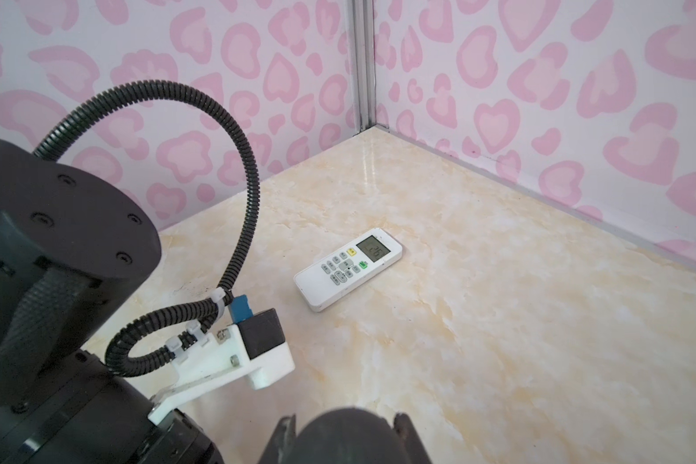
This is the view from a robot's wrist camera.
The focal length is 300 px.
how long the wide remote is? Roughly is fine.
13 centimetres
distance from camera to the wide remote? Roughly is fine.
35 centimetres
